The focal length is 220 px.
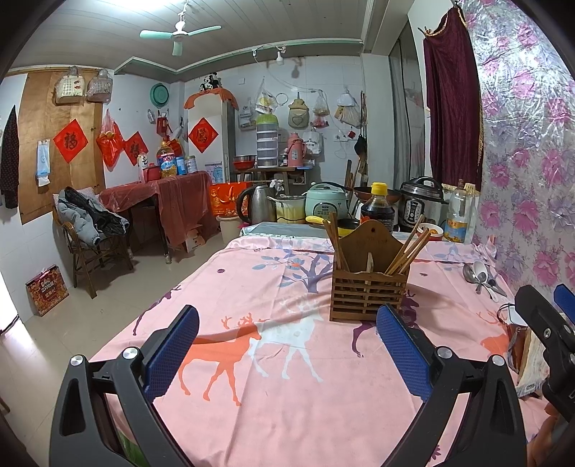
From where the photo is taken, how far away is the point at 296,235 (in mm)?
915

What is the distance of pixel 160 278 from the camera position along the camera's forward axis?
159.8cm

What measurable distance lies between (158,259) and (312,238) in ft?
5.85

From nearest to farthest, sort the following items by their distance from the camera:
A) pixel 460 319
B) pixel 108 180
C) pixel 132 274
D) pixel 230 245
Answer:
pixel 460 319
pixel 230 245
pixel 132 274
pixel 108 180

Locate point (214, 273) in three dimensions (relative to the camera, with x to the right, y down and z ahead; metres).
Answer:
(-0.219, 0.084, 0.620)

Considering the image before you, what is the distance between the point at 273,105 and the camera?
2.31m

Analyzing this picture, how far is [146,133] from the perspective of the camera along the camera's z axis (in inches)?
84.69

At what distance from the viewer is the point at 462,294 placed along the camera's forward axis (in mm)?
445

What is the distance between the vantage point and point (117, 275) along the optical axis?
1574mm

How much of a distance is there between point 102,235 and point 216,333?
155.3 centimetres

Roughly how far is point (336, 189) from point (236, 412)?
1.02 meters

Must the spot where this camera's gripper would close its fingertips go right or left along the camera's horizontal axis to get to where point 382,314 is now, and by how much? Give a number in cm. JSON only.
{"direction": "right", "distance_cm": 5.1}

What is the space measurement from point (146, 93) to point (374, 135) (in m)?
2.89

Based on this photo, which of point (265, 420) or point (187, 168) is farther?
point (187, 168)

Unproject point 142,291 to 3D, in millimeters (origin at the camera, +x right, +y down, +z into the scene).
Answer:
(-1112, 360, 1394)

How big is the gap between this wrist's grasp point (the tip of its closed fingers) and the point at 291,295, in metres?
0.39

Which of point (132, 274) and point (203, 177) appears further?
point (203, 177)

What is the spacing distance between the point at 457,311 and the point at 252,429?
0.48 m

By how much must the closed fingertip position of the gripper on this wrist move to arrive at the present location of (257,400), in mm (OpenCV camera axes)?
(-44, 191, 130)

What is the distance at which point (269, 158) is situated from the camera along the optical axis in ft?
7.31

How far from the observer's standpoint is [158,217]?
163.5 centimetres

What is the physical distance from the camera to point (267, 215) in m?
1.17

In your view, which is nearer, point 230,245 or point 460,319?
point 460,319

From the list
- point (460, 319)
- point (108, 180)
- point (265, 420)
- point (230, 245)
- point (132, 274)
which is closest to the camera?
point (265, 420)

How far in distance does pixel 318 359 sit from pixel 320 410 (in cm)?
9.9

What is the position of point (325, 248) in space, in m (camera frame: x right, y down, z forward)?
(0.123, 0.013, 0.743)

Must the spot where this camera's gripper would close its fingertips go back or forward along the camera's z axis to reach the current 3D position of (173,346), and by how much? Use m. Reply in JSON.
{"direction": "back", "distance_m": 0.049}
